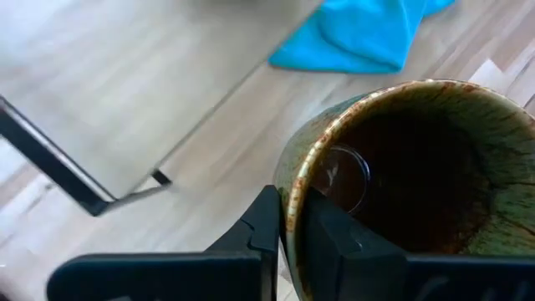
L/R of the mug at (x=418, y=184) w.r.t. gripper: right
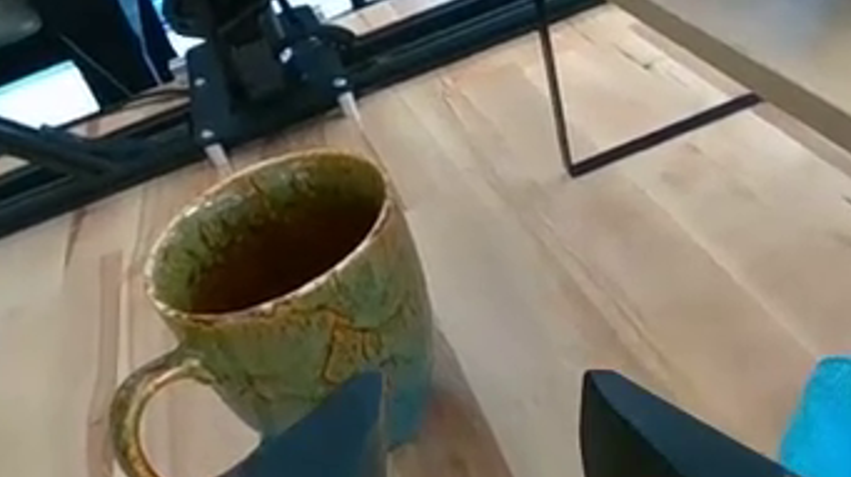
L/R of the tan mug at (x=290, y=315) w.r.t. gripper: left
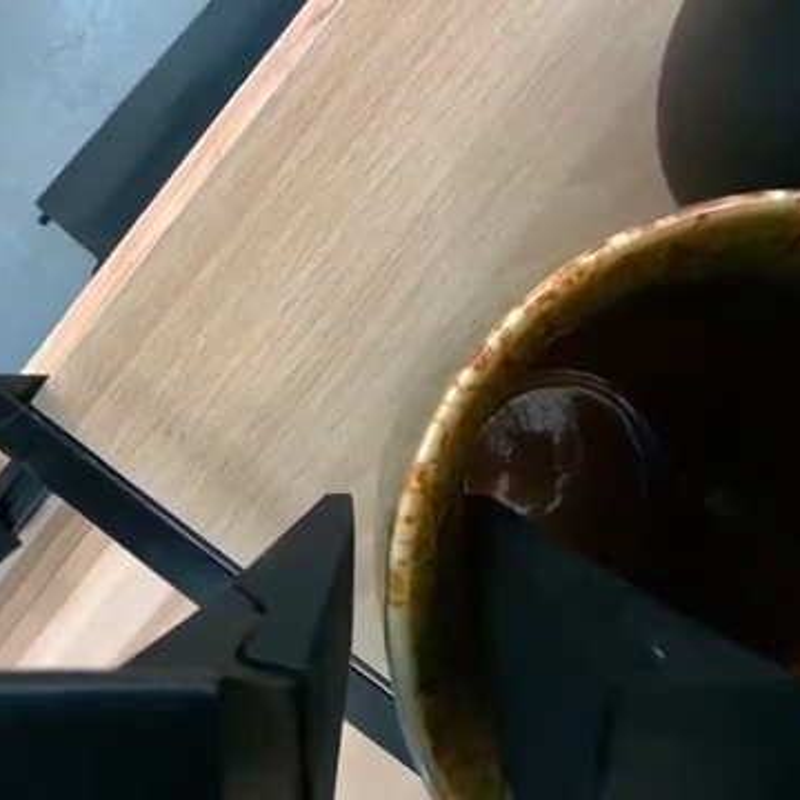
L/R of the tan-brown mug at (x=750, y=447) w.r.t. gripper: right
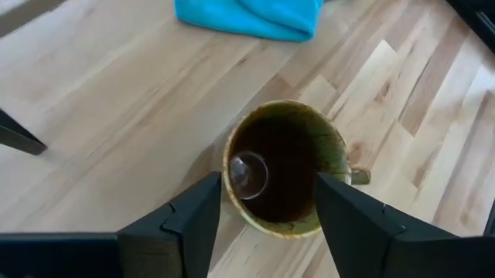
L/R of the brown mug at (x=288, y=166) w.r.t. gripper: right
